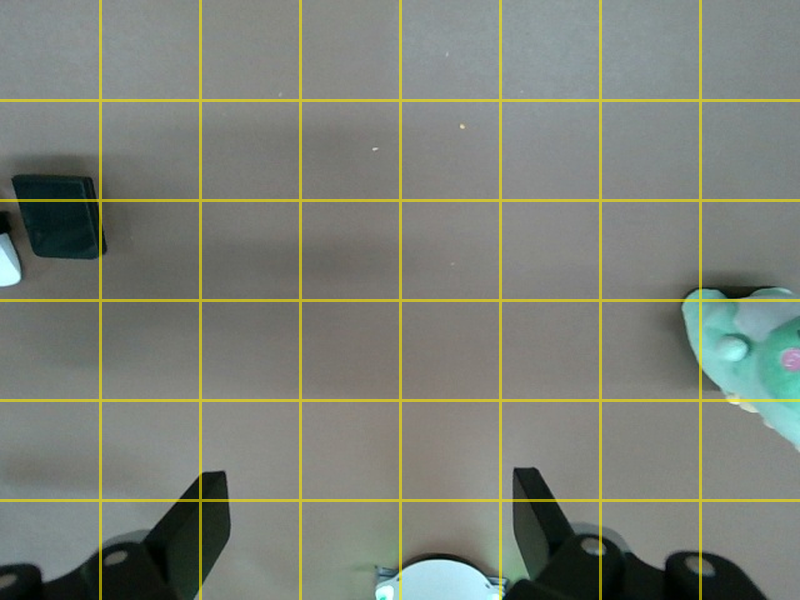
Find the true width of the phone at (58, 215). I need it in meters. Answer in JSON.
{"answer_m": 0.078}

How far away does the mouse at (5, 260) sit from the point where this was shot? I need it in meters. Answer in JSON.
{"answer_m": 0.503}

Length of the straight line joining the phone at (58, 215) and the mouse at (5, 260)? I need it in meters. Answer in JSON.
{"answer_m": 0.085}

